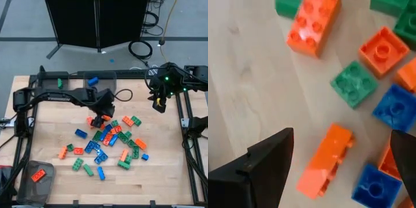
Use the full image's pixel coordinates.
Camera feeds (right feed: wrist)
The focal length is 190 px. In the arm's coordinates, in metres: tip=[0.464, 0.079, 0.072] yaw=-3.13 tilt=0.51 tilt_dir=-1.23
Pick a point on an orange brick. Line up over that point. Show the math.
Orange brick: pixel (325, 160)
Where the gripper would land: (350, 136)
Gap right in the picture ≈ -0.020 m
Gap up in the picture ≈ -0.020 m
Picture right, in the arm's axes = (cos(yaw), sin(yaw)) = (cos(-3.13), sin(-3.13)) = (-1.000, -0.012)
Picture up, in the arm's axes = (-sin(yaw), cos(yaw)) = (0.012, -1.000)
Move = gap right * picture right + gap up * picture up = -0.020 * (-1.000, -0.012) + (-0.020) * (0.012, -1.000) = (0.020, 0.020) m
New position = tip + move = (0.464, 0.079) + (0.020, 0.020) = (0.484, 0.099) m
Distance to move = sqrt(0.020^2 + 0.020^2) = 0.028 m
Lined up before the move (within 0.02 m)? 0.028 >= 0.02, so no
